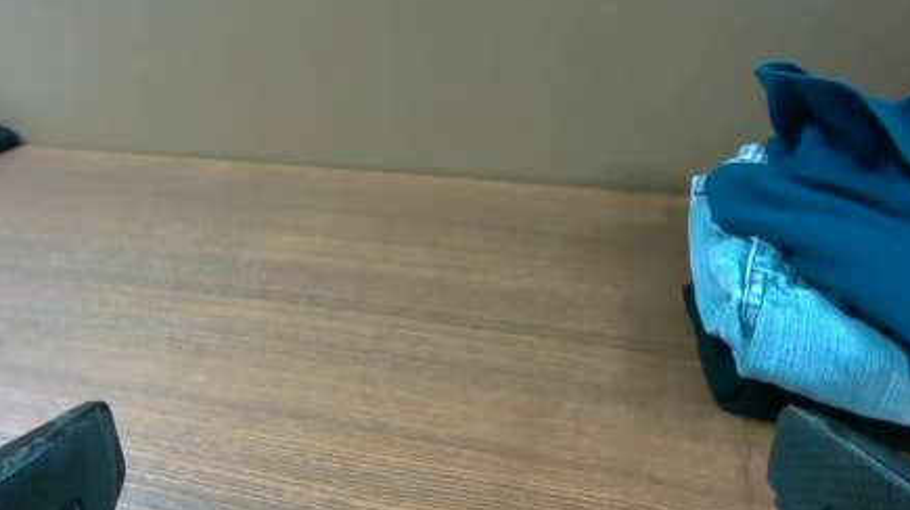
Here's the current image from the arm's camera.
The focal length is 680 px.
Which way is the black garment at pixel (747, 398) from the fingertips, left or right, and how far? [millimetres] No need to be exact. Use a full sentence.
I need to move sideways to line up with the black garment at pixel (747, 398), and the move is 148 mm to the right.
Please report the distance between the lens and the black garment at pixel (747, 398). [millimetres] No need to be exact. Use a full sentence.
The camera is separated from the black garment at pixel (747, 398) by 352 mm.
